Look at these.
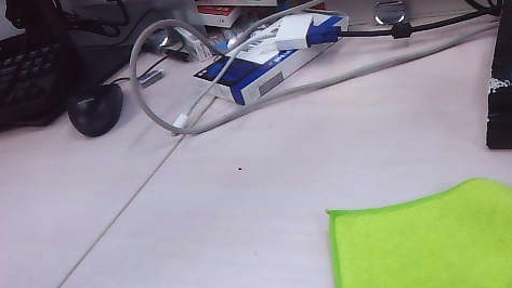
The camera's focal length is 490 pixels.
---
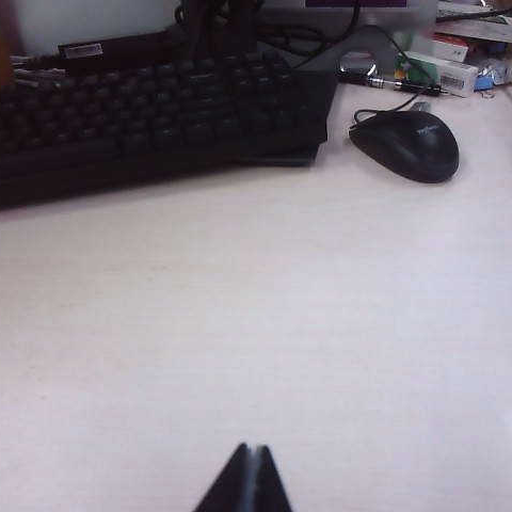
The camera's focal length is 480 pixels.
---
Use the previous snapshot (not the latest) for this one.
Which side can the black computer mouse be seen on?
left

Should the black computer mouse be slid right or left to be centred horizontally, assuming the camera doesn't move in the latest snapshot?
left

